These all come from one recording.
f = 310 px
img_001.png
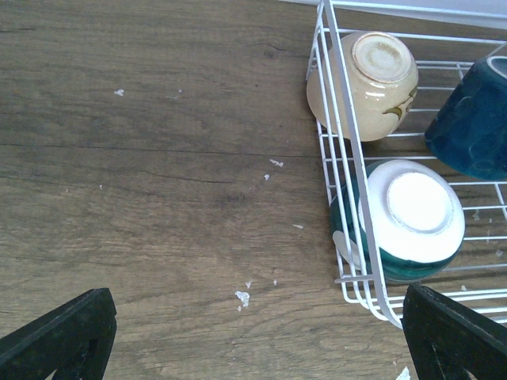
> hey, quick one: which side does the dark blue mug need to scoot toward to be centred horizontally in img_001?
Left.
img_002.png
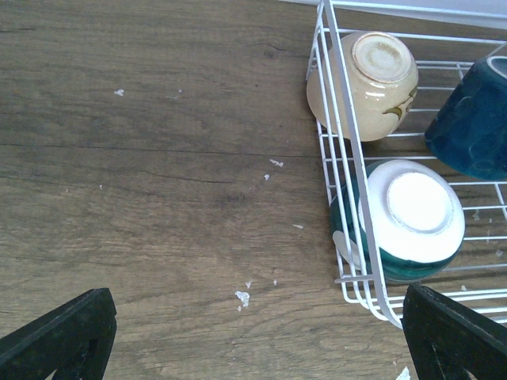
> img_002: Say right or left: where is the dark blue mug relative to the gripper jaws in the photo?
Right.
